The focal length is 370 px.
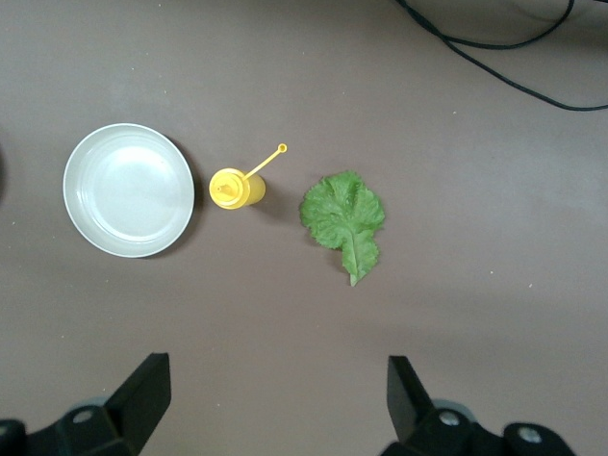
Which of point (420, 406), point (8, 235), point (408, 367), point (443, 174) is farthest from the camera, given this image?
point (8, 235)

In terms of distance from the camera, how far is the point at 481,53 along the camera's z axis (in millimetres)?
535

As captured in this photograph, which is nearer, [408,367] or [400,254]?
[408,367]

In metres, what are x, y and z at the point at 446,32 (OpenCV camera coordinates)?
(0.207, -0.283, 0.533)

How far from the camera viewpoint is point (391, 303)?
1.902 ft

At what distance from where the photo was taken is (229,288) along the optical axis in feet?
1.927

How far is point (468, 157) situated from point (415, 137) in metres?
0.086

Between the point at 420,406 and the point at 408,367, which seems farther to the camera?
the point at 408,367

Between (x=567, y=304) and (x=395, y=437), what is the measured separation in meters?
0.343

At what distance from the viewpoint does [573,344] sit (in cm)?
57.4

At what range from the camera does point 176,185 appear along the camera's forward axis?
1.854 ft

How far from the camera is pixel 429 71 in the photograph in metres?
0.541

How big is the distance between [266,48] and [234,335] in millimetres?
442

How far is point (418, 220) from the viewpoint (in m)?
0.565

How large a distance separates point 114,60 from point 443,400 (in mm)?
722

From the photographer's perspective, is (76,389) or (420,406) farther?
(76,389)

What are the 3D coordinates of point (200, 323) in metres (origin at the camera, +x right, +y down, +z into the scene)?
(-0.165, 0.153, 0.596)

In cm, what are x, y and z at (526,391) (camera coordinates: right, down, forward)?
(35.5, 26.0, 58.5)

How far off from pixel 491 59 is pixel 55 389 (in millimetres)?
862

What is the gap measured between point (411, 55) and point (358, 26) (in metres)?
0.088

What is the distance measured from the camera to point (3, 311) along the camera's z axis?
0.606 metres

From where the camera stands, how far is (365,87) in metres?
0.547

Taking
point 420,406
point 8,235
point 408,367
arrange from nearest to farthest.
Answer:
1. point 420,406
2. point 408,367
3. point 8,235
